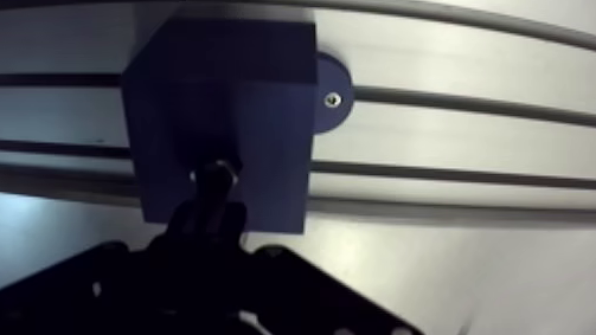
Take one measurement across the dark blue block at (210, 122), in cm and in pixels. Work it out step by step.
Physical size ≈ 7.2 cm
Edge pixels: (127, 118), (313, 128)
Size in the image = √((313 − 127)² + (128 − 118)²) = 186 px
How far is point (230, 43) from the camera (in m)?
0.187
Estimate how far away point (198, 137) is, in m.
0.171
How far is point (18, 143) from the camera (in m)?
0.266
